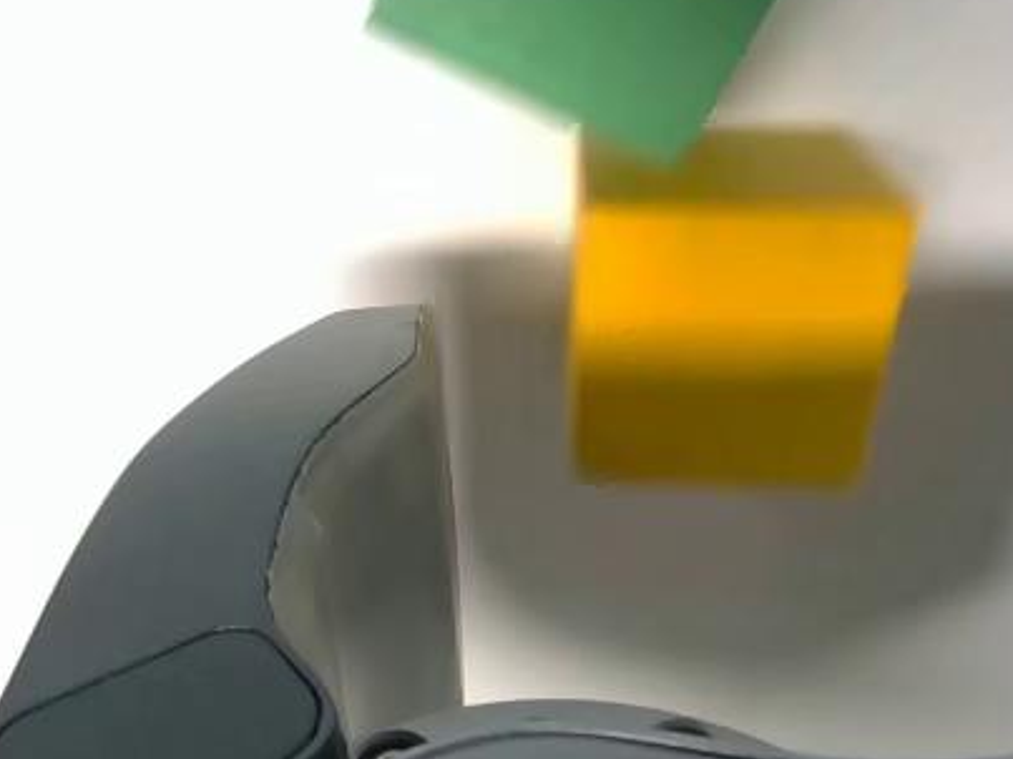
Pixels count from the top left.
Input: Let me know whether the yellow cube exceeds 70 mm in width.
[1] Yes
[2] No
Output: 2
